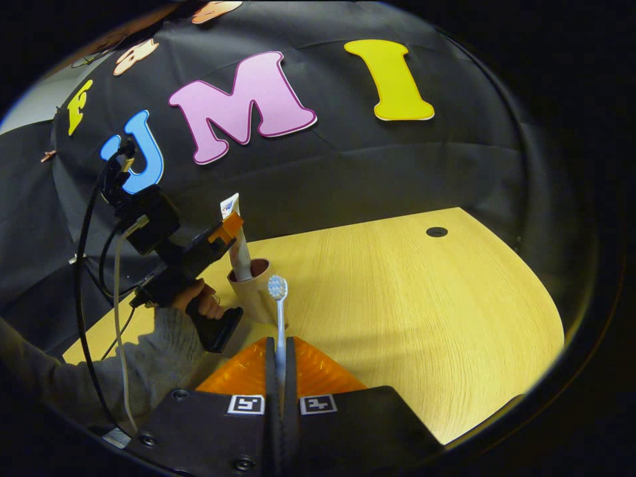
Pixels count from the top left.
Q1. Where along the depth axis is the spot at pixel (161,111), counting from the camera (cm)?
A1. 39.2 centimeters.

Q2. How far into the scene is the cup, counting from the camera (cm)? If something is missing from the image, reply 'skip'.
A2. 29.1 centimeters.

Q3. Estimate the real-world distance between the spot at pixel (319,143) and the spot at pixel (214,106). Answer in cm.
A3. 30.1 centimeters.

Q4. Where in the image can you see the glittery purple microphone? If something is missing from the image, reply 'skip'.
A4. skip

